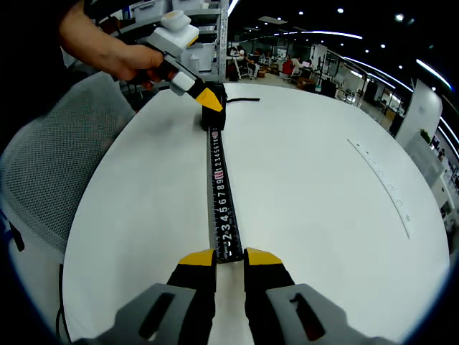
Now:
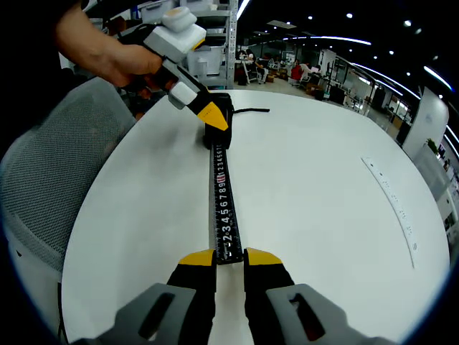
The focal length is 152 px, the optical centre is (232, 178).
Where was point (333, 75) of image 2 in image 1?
[325, 69]
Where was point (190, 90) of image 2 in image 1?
[189, 78]
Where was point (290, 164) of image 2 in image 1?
[278, 141]
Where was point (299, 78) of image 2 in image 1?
[290, 73]
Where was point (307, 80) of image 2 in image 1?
[298, 74]
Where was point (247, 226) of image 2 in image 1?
[242, 187]
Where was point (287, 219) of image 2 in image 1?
[278, 182]
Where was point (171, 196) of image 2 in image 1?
[174, 168]
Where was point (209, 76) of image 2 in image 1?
[201, 72]
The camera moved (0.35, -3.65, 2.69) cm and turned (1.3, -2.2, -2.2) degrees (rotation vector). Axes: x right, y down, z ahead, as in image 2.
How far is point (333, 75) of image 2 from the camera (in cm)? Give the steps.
Match in image 1: (325, 69)
Lens distortion: too large to triangulate
Depth ~ 333.5 cm
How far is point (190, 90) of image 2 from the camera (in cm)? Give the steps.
Match in image 1: (189, 78)
Lens distortion: too large to triangulate
Depth ~ 17.2 cm
